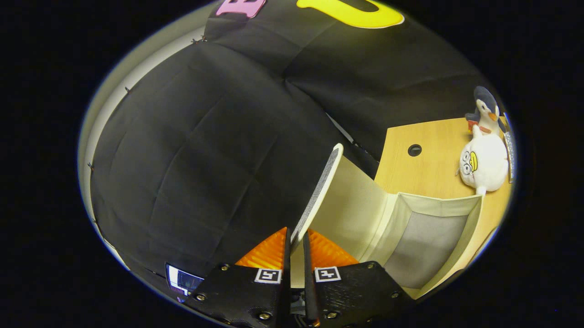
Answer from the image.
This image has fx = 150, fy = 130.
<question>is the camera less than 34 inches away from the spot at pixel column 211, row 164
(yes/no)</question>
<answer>yes</answer>
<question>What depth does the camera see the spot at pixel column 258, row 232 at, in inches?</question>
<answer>around 27.2 inches</answer>
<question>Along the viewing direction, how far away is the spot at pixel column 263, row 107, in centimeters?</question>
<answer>around 68.4 centimeters</answer>
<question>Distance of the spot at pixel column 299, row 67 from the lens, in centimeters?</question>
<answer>around 57.2 centimeters</answer>
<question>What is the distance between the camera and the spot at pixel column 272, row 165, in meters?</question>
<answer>around 0.726 meters</answer>
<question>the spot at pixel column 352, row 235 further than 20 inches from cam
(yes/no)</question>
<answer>no</answer>
